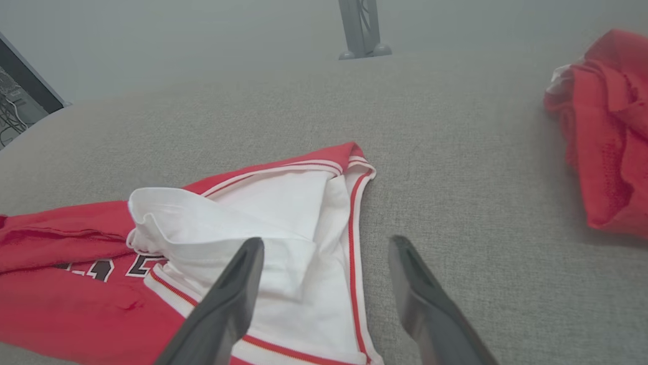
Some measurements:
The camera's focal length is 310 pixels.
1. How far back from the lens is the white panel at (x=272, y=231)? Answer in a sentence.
The distance between the lens and the white panel at (x=272, y=231) is 6.8 in.
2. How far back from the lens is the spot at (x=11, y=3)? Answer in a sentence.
The distance between the lens and the spot at (x=11, y=3) is 29.3 in.
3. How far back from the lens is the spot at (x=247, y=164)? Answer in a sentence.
The distance between the lens and the spot at (x=247, y=164) is 11.3 in.
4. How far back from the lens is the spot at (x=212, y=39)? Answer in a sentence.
The distance between the lens and the spot at (x=212, y=39) is 29.8 in.
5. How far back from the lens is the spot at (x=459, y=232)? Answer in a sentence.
The distance between the lens and the spot at (x=459, y=232) is 7.4 in.
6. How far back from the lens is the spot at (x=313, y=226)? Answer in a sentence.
The distance between the lens and the spot at (x=313, y=226) is 7.0 in.
